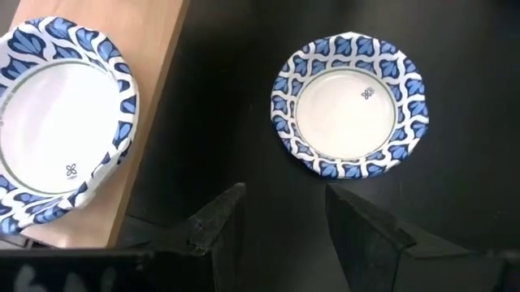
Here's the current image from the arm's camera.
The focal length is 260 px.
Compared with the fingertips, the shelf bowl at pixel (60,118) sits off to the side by 20.8 centimetres to the left.
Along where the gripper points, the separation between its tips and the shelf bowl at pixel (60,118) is 15.3 centimetres.
